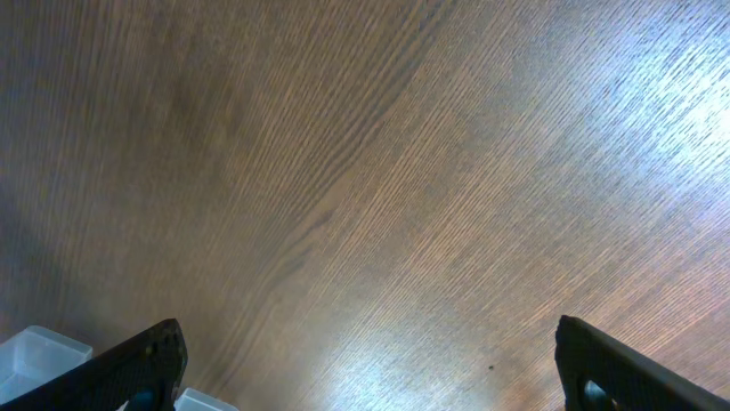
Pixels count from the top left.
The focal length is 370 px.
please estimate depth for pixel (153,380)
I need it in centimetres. 8.5 centimetres
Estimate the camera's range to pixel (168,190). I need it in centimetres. 28.5 centimetres
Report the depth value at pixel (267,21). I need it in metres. 0.225 metres
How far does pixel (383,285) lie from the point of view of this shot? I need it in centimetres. 30.2 centimetres
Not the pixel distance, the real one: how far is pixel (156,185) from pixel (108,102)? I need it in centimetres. 6.6 centimetres
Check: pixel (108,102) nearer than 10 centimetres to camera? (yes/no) no
